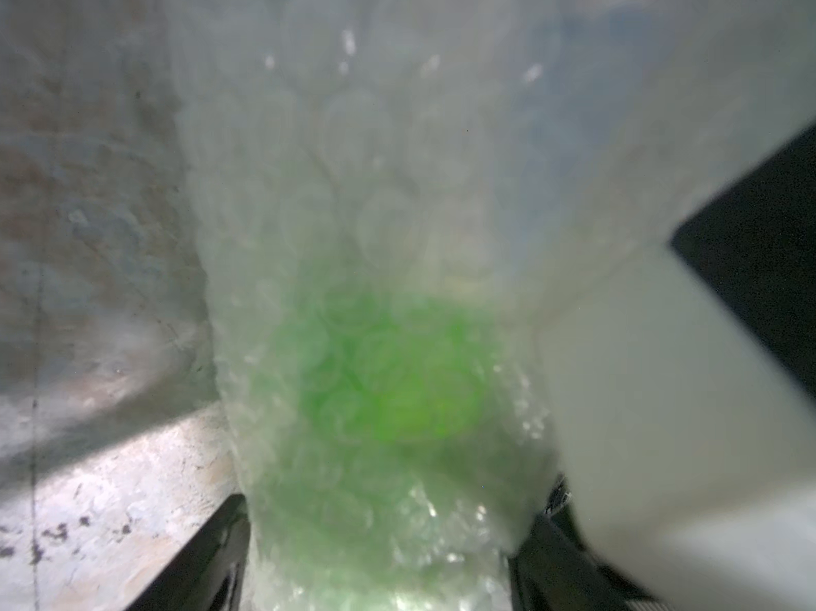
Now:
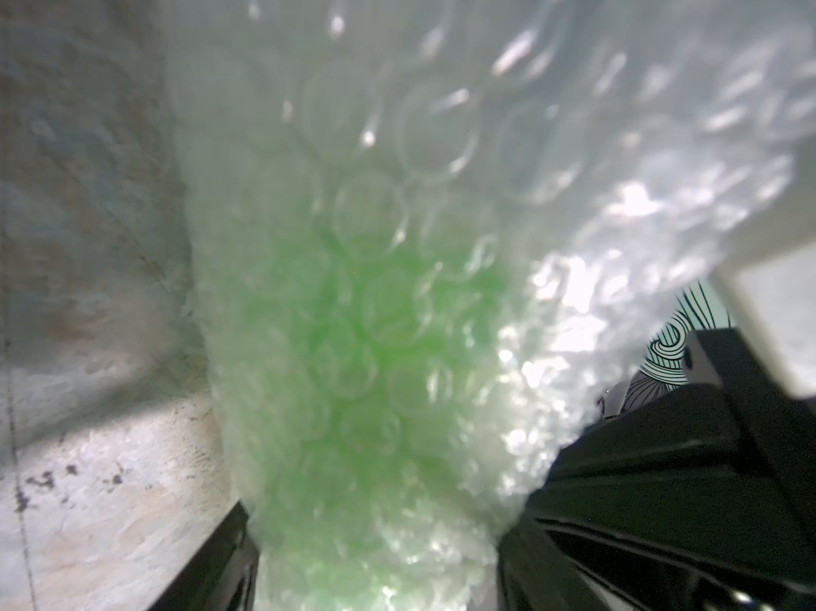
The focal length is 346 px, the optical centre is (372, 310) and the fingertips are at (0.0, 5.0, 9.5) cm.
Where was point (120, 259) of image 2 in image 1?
[139, 324]
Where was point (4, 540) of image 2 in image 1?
[18, 593]
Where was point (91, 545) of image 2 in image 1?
[98, 595]
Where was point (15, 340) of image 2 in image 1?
[42, 401]
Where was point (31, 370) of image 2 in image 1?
[54, 429]
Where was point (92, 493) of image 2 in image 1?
[102, 543]
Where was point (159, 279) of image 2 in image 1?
[173, 339]
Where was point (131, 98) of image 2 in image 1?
[154, 186]
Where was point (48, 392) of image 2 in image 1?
[68, 447]
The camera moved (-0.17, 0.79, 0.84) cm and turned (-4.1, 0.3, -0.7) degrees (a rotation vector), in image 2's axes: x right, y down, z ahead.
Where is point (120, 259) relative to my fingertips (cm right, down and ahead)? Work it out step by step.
Same point in image 1: (139, 324)
Lens distortion: small, but non-square pixels can throw off triangulation
Estimated depth: about 8.6 cm
Right of the camera = (x - centre x) * depth / focal length = (120 - 372) * 8.6 / 346 = -6.3 cm
Down from the camera = (y - centre y) * depth / focal length = (259 - 310) * 8.6 / 346 = -1.3 cm
Offset = (right, down, depth) - fingertips = (-6.3, -1.3, 8.6) - (0.0, 5.0, 9.5) = (-6.3, -6.3, -0.9) cm
Is that point where the fingertips would close? no
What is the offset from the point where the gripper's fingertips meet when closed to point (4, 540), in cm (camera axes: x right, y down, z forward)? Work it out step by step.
Same point in image 1: (18, 593)
Lens distortion: small
Without the rotation = (18, 593) rotated by (4.1, -0.3, 0.7) degrees = (30, 551)
Shift in x = 30 - 4 = 26 px
Pixels from centre = 30 - 372 = -342 px
Depth = (focal length * move right - pixels from centre * move ahead) / shift = (346 * (-0.17) - (-342) * 0.84) / 26 = (-58.82 - (-287.28)) / 26 = 228.46 / 26 = 8.8 cm
Right of the camera: about -9.4 cm
Down from the camera: about 5.5 cm
Offset = (right, down, depth) - fingertips = (-9.4, 5.5, 8.8) - (0.0, 5.0, 9.5) = (-9.4, 0.5, -0.7) cm
Is that point where the fingertips would close? no
